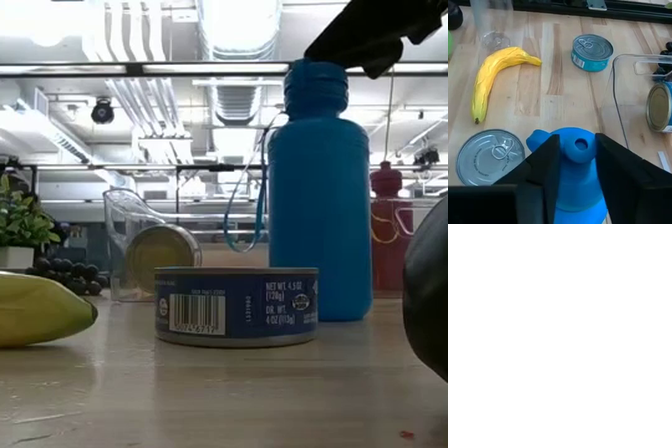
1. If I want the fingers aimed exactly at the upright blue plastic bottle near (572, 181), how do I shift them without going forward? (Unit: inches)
That's 0.2in left and 0.5in down.
